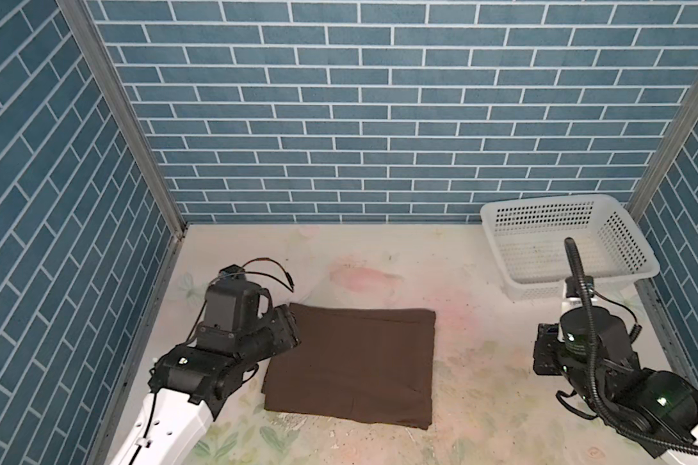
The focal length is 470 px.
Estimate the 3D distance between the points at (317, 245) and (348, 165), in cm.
22.2
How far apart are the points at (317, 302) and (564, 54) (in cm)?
72.5
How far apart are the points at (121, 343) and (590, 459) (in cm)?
97.5
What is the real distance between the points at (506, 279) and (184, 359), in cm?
67.9
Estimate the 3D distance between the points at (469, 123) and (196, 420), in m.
0.819
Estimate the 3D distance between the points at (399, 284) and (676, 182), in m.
0.675
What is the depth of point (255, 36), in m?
0.895
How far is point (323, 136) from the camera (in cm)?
106.6
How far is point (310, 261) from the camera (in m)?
1.172
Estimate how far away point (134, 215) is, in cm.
107.2
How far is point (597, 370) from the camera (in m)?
0.530
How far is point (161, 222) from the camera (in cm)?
120.0
